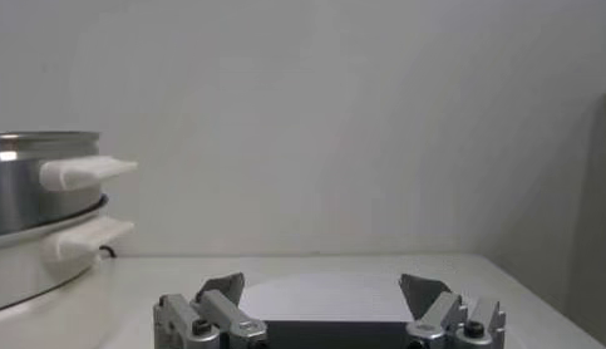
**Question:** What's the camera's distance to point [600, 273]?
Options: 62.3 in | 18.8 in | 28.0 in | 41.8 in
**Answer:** 28.0 in

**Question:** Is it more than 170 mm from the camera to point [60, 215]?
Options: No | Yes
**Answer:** Yes

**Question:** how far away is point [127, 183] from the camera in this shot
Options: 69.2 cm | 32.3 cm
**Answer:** 69.2 cm

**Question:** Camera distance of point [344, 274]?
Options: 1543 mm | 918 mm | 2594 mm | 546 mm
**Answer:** 546 mm

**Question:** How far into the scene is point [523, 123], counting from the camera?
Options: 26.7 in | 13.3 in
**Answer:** 26.7 in

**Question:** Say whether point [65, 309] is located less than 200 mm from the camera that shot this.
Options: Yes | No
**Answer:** No

